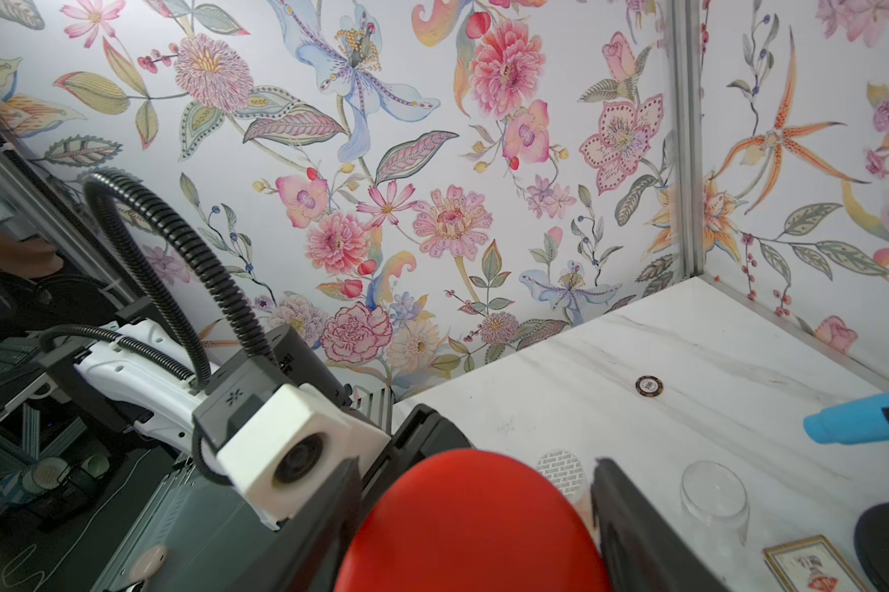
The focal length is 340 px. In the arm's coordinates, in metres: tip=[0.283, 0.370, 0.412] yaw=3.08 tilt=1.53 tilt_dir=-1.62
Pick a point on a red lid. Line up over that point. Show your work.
Red lid: at (475, 538)
Where the gripper would land: (478, 485)
Error right in the picture ≈ 0.000 m
Error up in the picture ≈ -0.014 m
Picture right, in the arm's axes = (cos(yaw), sin(yaw)) = (cos(3.08), sin(3.08)) = (-0.998, 0.062)
Picture up, in the arm's axes = (-sin(yaw), cos(yaw)) = (-0.062, -0.998)
Move = error right · picture right + error up · picture up = 0.000 · (-0.998, 0.062) + (-0.014) · (-0.062, -0.998) = (0.001, 0.014) m
Target = tip + move = (0.283, 0.370) + (0.001, 0.014) = (0.284, 0.384) m
Distance to move = √(0.001² + 0.014²) = 0.014 m
Lined up before the move (within 0.02 m)? 0.014 < 0.02, so yes
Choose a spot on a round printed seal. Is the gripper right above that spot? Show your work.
Round printed seal: at (561, 468)
Where the gripper would land: (478, 485)
Error right in the picture ≈ 0.007 m
Error up in the picture ≈ 0.188 m
Picture right, in the arm's axes = (cos(yaw), sin(yaw)) = (cos(3.08), sin(3.08)) = (-0.998, 0.062)
Picture up, in the arm's axes = (-sin(yaw), cos(yaw)) = (-0.062, -0.998)
Move = error right · picture right + error up · picture up = 0.007 · (-0.998, 0.062) + 0.188 · (-0.062, -0.998) = (-0.019, -0.187) m
Target = tip + move = (0.283, 0.370) + (-0.019, -0.187) = (0.264, 0.183) m
Distance to move = √((-0.019)² + (-0.187)²) = 0.188 m
Lined up (within 0.02 m)? 0.188 ≥ 0.02, so no
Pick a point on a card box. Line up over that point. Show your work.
Card box: at (813, 574)
Where the gripper would land: (478, 485)
Error right in the picture ≈ 0.212 m
Error up in the picture ≈ 0.108 m (measured in the arm's xy plane; from this camera angle, the point appears below the landing spot)
Picture right, in the arm's axes = (cos(yaw), sin(yaw)) = (cos(3.08), sin(3.08)) = (-0.998, 0.062)
Picture up, in the arm's axes = (-sin(yaw), cos(yaw)) = (-0.062, -0.998)
Move = error right · picture right + error up · picture up = 0.212 · (-0.998, 0.062) + 0.108 · (-0.062, -0.998) = (-0.218, -0.095) m
Target = tip + move = (0.283, 0.370) + (-0.218, -0.095) = (0.065, 0.275) m
Distance to move = √((-0.218)² + (-0.095)²) = 0.238 m
Lined up before the move (within 0.02 m)? 0.238 ≥ 0.02, so no
